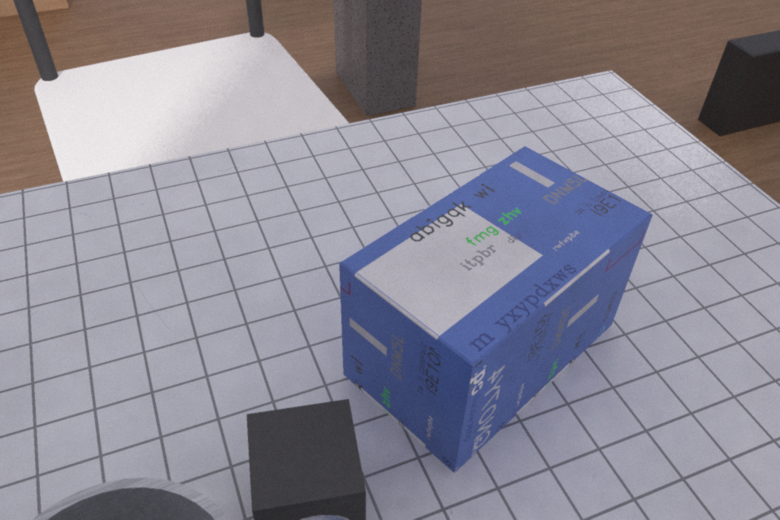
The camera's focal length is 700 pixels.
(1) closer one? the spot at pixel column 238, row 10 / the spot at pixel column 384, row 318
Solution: the spot at pixel column 384, row 318
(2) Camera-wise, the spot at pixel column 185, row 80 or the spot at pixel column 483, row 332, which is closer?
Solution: the spot at pixel column 483, row 332
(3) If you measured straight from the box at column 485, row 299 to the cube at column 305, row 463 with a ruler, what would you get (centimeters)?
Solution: 9 centimetres
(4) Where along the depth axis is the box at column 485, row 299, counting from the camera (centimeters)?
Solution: 27 centimetres
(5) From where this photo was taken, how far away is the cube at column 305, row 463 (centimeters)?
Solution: 26 centimetres
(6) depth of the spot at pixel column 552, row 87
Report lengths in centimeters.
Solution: 53 centimetres
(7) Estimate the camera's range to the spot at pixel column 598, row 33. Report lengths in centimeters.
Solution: 240 centimetres
